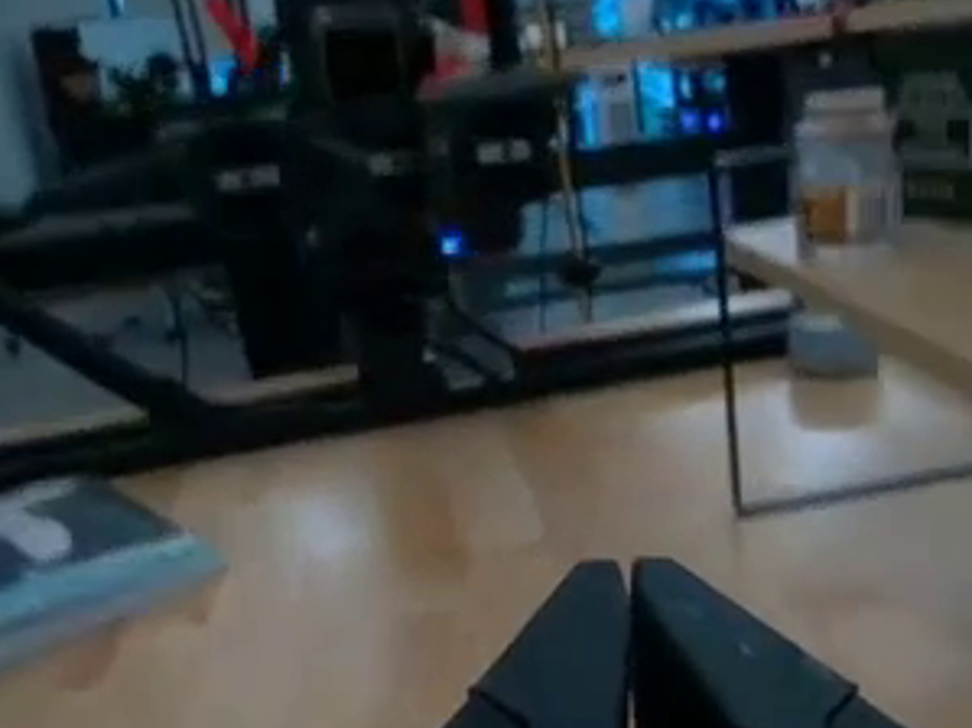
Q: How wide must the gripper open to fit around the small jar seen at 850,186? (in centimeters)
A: 3.7
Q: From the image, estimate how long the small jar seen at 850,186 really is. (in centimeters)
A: 5.8
